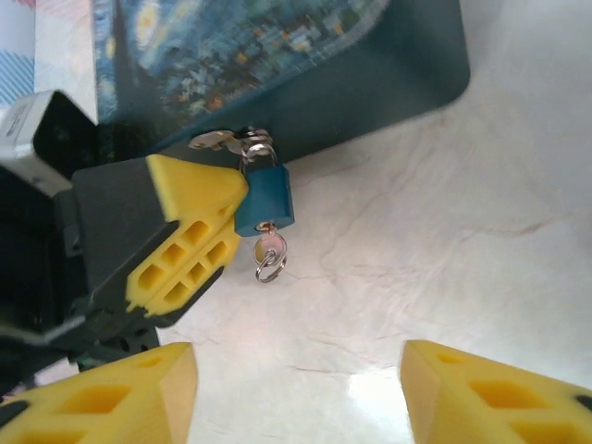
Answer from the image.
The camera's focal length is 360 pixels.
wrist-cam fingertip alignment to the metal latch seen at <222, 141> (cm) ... left by 3.0, then up by 3.8
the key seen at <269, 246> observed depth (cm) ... 14.1
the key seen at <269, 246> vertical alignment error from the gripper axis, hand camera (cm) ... up by 0.2
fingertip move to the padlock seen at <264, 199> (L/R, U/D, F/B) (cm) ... left by 1.3, then up by 1.7, then forward by 6.6
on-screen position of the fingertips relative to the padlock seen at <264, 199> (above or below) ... below
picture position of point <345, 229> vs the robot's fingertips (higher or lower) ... higher
